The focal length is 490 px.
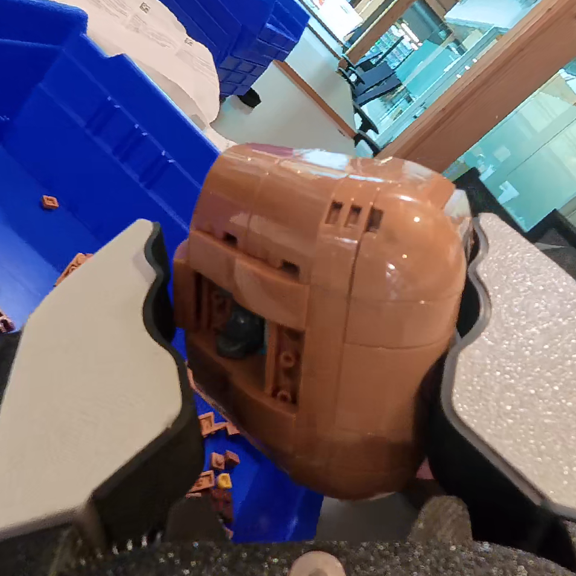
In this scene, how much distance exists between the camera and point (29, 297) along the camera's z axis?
26.6cm

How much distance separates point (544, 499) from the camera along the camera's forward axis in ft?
0.200

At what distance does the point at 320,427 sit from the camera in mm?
90

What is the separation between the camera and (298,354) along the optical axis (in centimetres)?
9.1

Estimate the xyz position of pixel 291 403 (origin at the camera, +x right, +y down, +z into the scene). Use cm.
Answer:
(0.1, 2.1, 9.4)

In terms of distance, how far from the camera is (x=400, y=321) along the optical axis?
0.079m

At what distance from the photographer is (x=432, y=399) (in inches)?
3.53

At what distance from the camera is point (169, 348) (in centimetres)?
9.0

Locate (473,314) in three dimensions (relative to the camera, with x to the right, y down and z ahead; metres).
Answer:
(0.038, 0.005, 0.097)

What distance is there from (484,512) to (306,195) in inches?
2.20

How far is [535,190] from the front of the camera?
336.5 cm

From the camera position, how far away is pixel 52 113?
0.312 metres

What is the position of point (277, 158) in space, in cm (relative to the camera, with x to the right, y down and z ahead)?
(-0.2, -2.6, 9.6)
